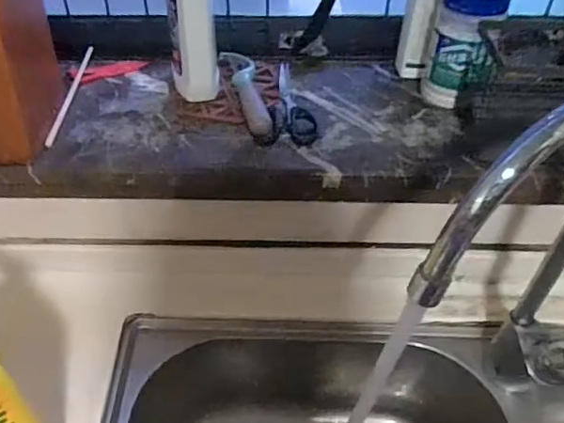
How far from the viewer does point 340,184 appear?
1.727ft

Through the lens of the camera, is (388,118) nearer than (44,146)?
No

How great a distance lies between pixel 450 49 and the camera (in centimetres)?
56.6

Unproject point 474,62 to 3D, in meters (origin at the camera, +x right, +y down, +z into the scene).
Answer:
(0.193, -0.150, 0.559)

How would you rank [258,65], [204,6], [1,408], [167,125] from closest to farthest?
[1,408], [204,6], [167,125], [258,65]

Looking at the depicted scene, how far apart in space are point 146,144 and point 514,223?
1.371 ft

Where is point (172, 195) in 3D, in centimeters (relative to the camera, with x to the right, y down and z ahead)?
(-11.5, -1.6, 56.7)

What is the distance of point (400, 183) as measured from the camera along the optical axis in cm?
52.5

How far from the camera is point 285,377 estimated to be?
0.746 metres

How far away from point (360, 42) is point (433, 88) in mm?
131

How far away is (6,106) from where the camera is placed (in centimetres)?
48.8

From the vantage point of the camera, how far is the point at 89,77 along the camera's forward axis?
0.636m

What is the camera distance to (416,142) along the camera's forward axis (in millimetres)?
558

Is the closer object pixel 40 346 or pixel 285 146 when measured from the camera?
pixel 285 146

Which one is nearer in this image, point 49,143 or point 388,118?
point 49,143

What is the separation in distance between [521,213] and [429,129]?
0.153m

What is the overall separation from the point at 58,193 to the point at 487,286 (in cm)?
51.3

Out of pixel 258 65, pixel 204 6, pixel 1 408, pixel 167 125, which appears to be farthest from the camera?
pixel 258 65

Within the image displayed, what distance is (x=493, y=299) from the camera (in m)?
0.682

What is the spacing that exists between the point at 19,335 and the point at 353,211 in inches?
16.64

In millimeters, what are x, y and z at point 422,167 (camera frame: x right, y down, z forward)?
(135, -42, 533)

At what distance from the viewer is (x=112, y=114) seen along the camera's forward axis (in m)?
0.588

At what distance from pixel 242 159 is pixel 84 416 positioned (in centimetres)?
31.0
